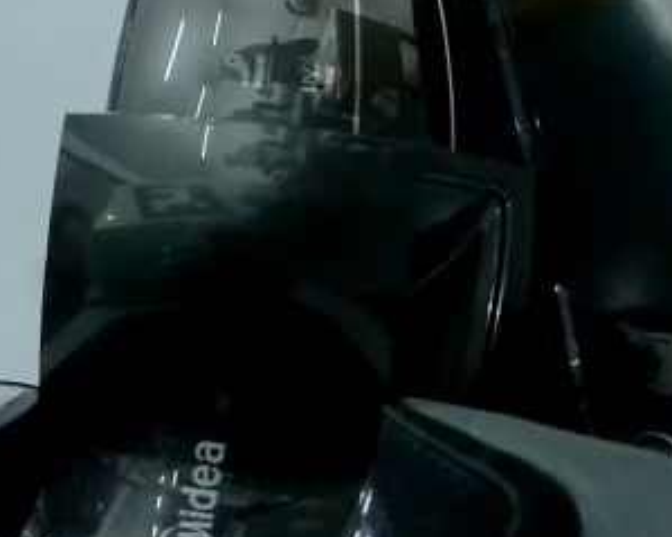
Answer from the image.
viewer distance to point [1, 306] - 0.44 m
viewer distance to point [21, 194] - 0.45 m
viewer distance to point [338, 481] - 0.09 m
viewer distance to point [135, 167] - 0.07 m
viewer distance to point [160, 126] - 0.07 m
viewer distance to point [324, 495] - 0.09 m
